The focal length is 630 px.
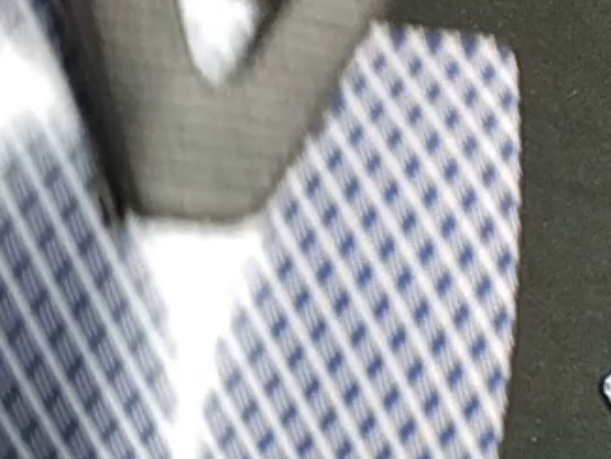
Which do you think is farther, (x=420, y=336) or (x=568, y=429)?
(x=568, y=429)

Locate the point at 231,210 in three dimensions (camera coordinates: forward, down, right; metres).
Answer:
(0.058, -0.002, -0.007)

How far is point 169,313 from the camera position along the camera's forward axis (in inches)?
2.17

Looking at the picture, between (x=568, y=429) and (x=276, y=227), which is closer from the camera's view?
(x=276, y=227)

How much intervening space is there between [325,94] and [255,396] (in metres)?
0.03

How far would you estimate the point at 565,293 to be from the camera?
7.07 inches

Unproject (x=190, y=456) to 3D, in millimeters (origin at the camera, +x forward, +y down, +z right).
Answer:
(57, 22, -11)

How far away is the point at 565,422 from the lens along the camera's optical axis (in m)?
0.17

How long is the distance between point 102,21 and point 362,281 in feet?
0.11

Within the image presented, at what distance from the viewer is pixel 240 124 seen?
0.189 ft

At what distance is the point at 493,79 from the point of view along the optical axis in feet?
0.21

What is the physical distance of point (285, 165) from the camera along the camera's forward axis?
0.06 meters

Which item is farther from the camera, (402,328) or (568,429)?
(568,429)

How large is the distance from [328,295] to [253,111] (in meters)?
0.02

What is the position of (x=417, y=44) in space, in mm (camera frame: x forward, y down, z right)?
(65, -20, 12)

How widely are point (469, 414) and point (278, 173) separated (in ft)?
0.10

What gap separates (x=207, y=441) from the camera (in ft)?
0.19

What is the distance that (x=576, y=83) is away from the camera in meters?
0.20

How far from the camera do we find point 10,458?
0.05 meters
